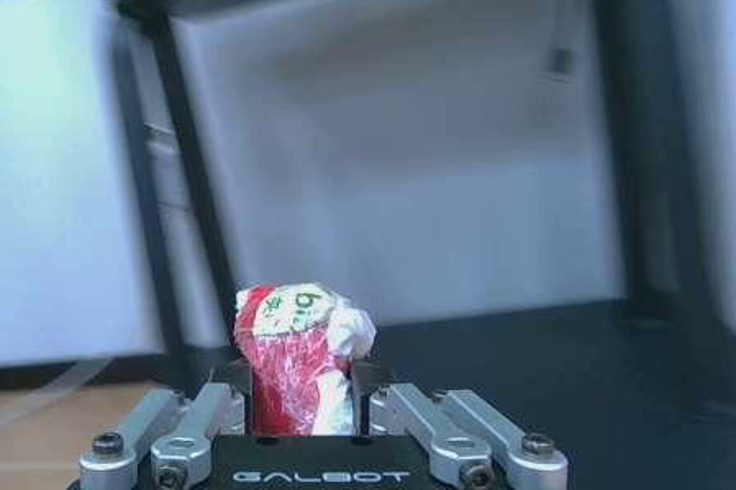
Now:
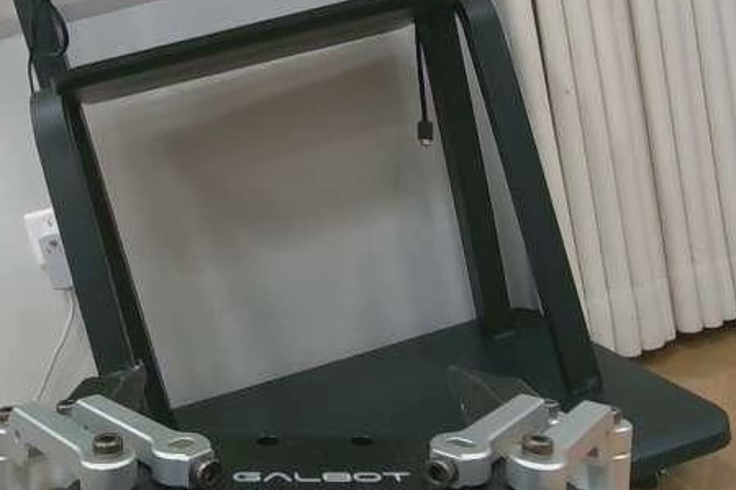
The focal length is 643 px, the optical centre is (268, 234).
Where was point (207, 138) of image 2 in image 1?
[319, 61]
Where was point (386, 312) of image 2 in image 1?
[511, 272]
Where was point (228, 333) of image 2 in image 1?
[331, 271]
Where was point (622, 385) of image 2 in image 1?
out of view
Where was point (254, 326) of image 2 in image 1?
[359, 268]
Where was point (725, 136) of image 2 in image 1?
out of view
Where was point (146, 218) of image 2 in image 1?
[254, 144]
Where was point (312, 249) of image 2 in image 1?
[429, 192]
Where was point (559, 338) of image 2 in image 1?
[684, 346]
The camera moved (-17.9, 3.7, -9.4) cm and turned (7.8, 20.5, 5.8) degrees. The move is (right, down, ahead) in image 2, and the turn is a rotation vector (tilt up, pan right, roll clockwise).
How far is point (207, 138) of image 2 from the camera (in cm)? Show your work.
Same point in image 1: (319, 61)
Lens distortion: small
Corrected for the turn = (319, 61) rotated by (-7.8, -20.5, -5.8) degrees = (72, 155)
Shift in x = 72 - 207 = -135 px
Pixels from centre = 72 - 268 = -196 px
Depth = (focal length * move right - pixels from centre * move ahead) / shift = (643 * (-17.9) - (-196) * (-9.4)) / (-135) = (-11509.7 - 1842.4) / (-135) = -13352.1 / (-135) = 98.9 cm
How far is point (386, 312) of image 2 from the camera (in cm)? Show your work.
Same point in image 1: (511, 272)
Lens distortion: small
Corrected for the turn = (511, 272) rotated by (-7.8, -20.5, -5.8) degrees = (279, 344)
Shift in x = 279 - 386 = -107 px
Pixels from centre = 279 - 268 = 11 px
Depth = (focal length * move right - pixels from centre * move ahead) / shift = (643 * (-17.9) - 11 * (-9.4)) / (-107) = (-11509.7 - (-103.4)) / (-107) = -11406.3 / (-107) = 106.6 cm
